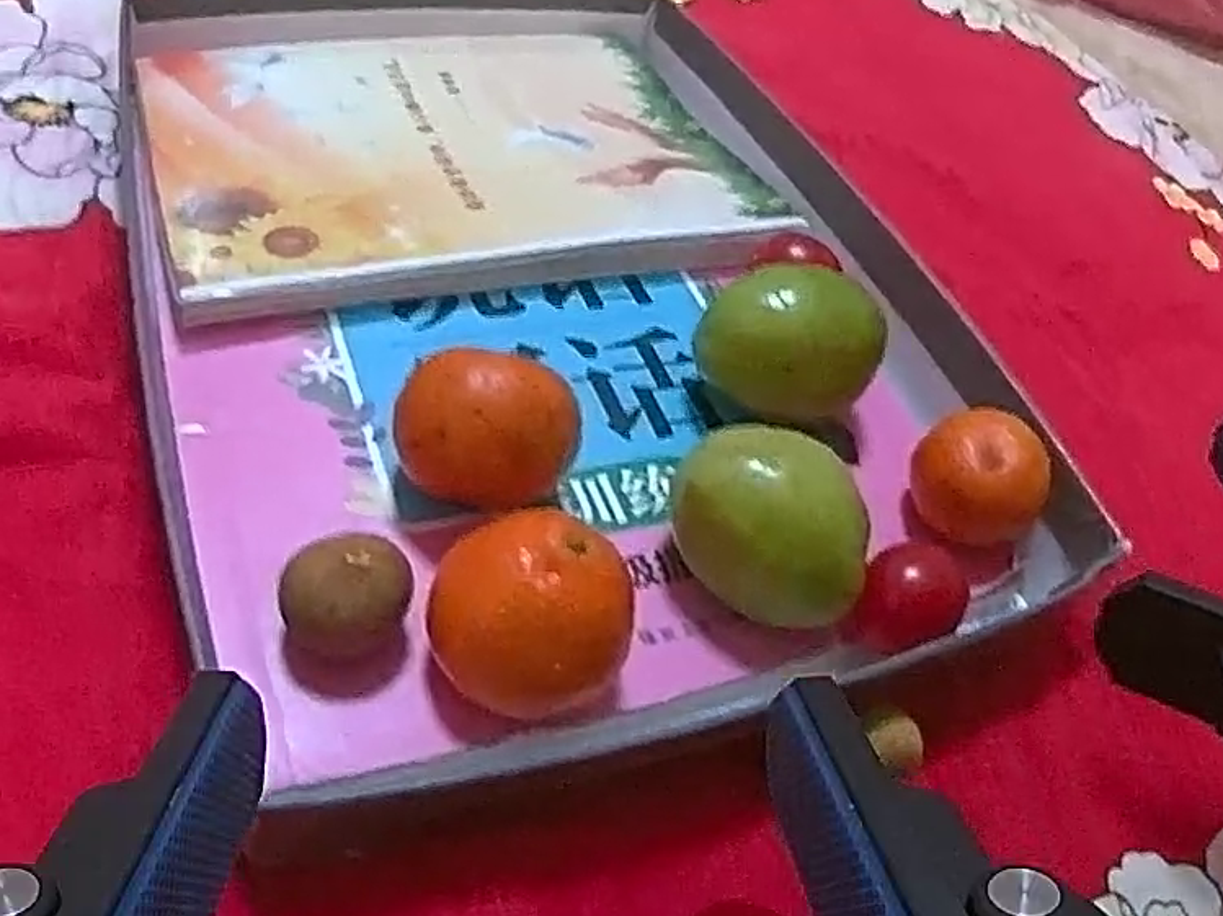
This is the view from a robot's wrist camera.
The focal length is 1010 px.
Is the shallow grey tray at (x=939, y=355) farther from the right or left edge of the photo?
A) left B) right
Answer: A)
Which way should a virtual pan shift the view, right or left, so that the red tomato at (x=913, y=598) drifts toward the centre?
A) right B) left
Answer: A)
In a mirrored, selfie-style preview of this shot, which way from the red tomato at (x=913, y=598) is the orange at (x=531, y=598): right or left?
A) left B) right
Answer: B)
